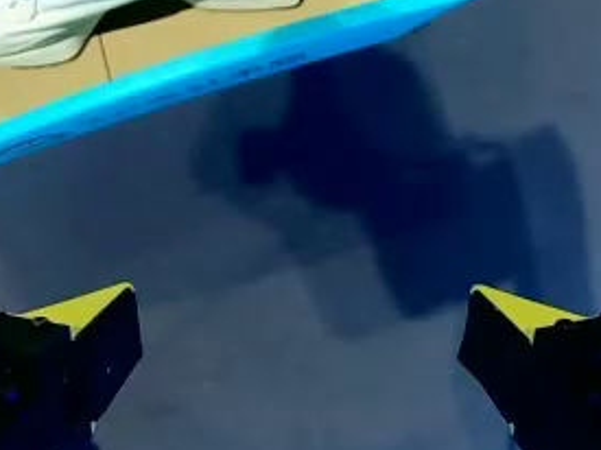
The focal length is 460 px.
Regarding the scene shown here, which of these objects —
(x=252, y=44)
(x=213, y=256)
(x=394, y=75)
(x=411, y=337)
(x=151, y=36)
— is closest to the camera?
(x=252, y=44)

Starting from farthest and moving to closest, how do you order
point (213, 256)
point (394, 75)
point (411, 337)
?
1. point (411, 337)
2. point (213, 256)
3. point (394, 75)

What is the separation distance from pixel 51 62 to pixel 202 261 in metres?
0.187

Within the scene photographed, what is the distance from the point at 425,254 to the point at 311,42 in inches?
8.61

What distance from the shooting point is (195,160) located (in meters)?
0.327

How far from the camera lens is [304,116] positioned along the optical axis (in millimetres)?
324

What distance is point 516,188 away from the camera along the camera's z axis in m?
0.352

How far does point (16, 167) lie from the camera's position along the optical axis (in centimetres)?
31.8

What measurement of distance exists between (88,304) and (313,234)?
0.835 ft

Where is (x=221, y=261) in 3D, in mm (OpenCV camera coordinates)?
(-59, 28, 347)

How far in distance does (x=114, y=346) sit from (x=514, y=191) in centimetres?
33.6

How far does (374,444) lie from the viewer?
406 millimetres

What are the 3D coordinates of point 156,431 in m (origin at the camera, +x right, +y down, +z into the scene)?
(-0.131, 0.199, 0.387)

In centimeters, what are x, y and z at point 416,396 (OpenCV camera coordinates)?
(10.3, 16.1, 39.4)

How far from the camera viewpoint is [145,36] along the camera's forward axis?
0.298 metres

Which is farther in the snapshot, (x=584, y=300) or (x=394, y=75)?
(x=584, y=300)

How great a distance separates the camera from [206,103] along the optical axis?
31.6cm

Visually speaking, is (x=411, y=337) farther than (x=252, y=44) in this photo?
Yes

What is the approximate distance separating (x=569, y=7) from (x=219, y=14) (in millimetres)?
296

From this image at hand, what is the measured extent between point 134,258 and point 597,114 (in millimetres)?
411

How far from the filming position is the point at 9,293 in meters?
0.345

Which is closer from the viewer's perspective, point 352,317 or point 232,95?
point 232,95

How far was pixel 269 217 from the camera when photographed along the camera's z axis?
1.119 feet
